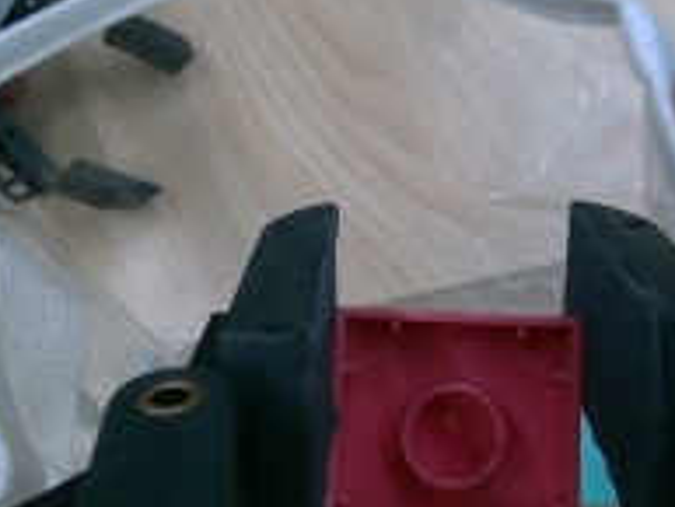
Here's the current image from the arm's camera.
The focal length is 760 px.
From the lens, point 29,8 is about 32 cm away.
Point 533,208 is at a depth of 33 cm.
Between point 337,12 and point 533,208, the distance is 14 cm.
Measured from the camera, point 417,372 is 9 cm away.
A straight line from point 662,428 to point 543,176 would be 28 cm long.
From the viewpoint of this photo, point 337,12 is 38 cm away.
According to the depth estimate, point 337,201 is 35 cm from the camera.
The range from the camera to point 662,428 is 7 cm.
